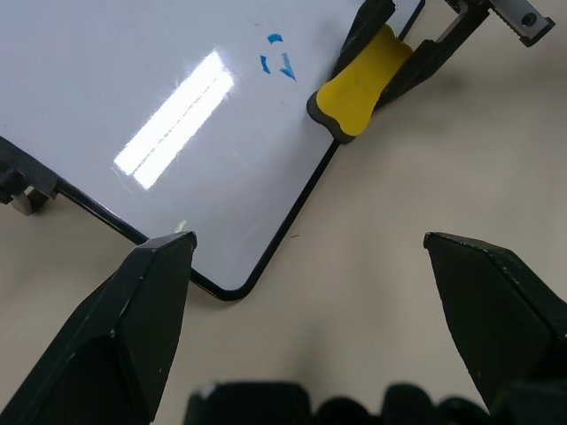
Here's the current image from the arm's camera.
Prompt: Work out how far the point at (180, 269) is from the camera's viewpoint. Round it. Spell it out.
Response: nine centimetres

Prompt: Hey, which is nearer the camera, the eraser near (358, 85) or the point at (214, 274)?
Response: the point at (214, 274)

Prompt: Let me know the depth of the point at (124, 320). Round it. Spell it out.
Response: six centimetres

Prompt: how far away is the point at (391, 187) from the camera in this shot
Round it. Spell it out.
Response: nineteen centimetres

